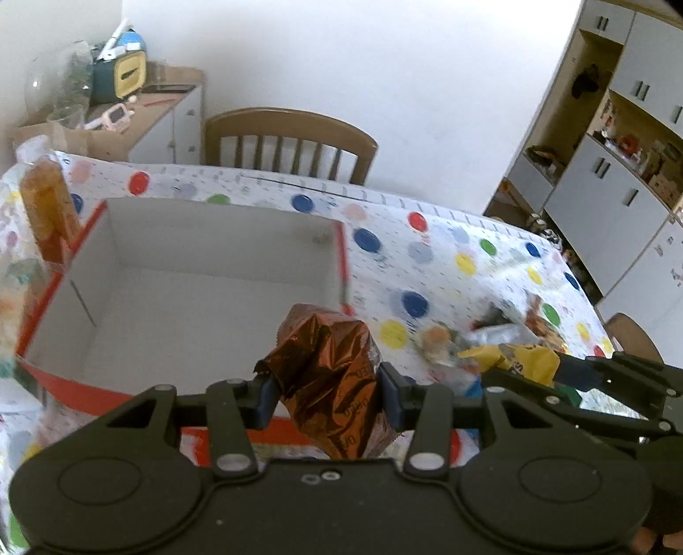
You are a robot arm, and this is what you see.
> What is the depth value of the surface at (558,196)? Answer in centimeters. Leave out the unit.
217.6
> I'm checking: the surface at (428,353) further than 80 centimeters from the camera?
nope
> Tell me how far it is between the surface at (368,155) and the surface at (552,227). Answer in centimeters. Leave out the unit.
226.6
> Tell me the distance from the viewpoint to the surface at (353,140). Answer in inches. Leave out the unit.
31.0
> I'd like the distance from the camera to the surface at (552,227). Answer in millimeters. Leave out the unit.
2313
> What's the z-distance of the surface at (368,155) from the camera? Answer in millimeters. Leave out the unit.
806
